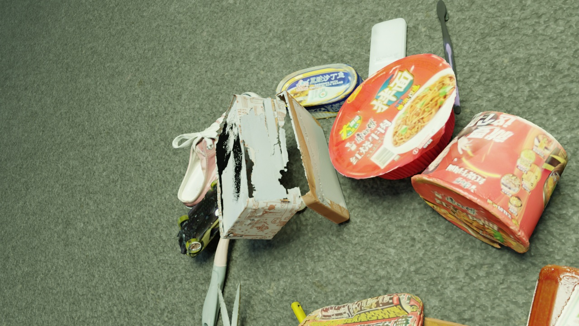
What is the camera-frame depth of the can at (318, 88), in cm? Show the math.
Edges: (278, 83), (360, 83)
Actual size parallel to the image plane ~ 13.4 cm
Size in the image = 360 - 278 = 82 px
Focal length ~ 420 px
Distance = focal length * actual size / size in the image = 420 * 13.4 / 82 = 68.6 cm
